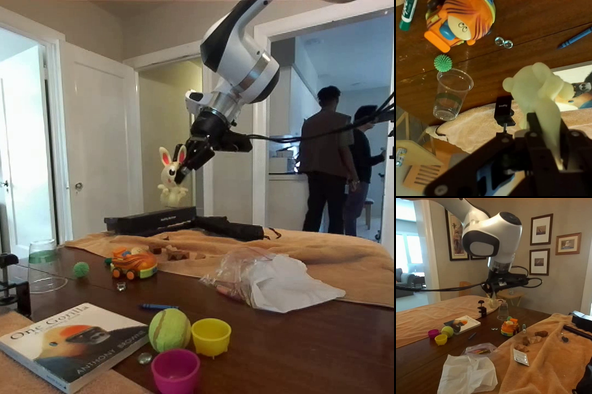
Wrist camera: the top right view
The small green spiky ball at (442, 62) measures 39 millimeters across.
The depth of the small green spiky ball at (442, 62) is 439 millimeters.
